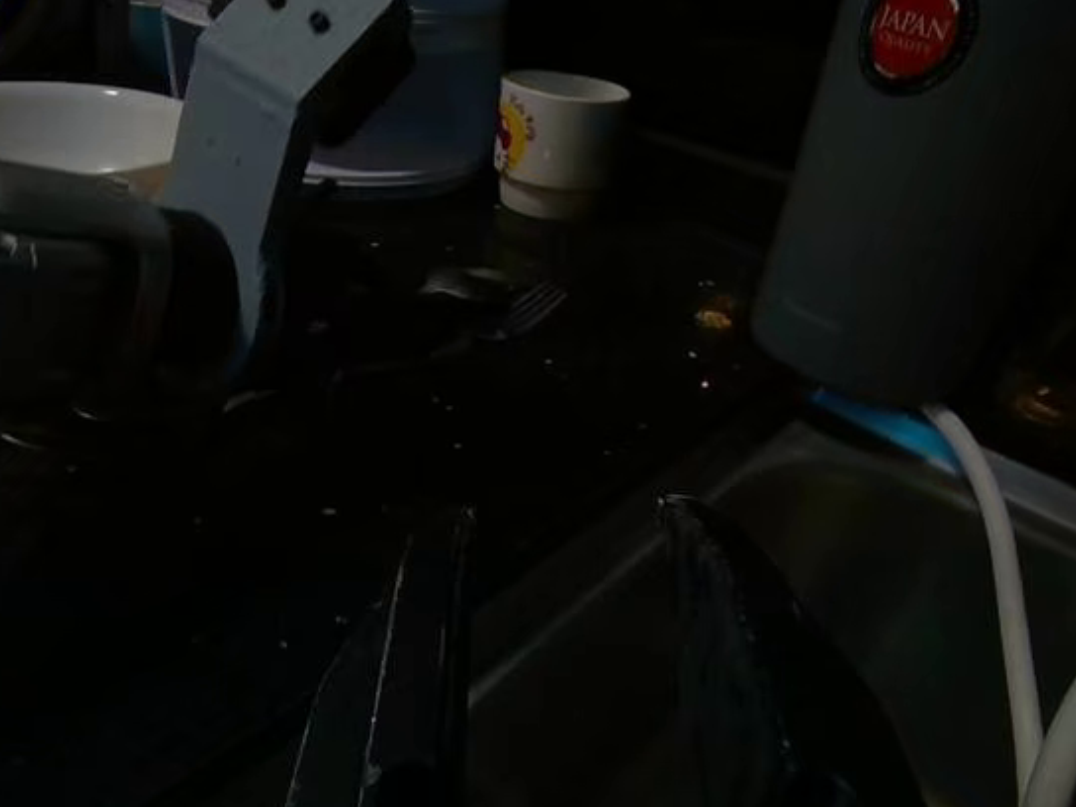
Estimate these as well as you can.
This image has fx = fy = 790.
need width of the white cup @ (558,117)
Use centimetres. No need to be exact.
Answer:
8
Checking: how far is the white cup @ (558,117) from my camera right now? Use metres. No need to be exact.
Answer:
0.51
